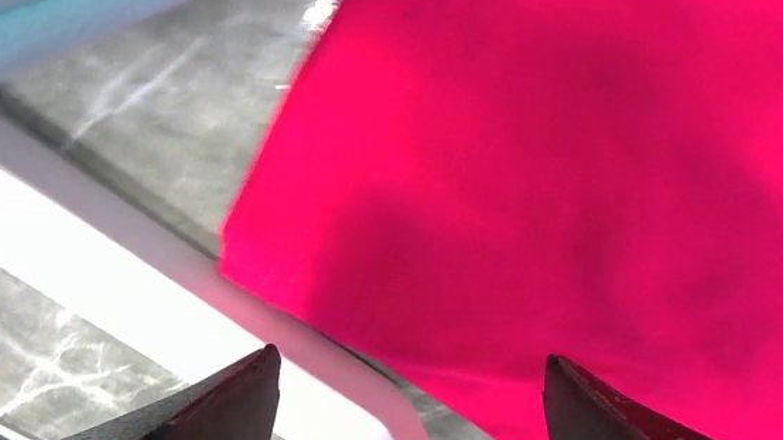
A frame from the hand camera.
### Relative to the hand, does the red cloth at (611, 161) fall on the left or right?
right

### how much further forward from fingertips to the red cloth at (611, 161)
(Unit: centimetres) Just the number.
2.9

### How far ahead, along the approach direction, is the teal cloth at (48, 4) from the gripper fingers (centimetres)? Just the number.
4.1

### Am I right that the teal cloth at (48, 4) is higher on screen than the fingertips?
yes

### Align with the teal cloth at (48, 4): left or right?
left

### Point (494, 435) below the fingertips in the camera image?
yes

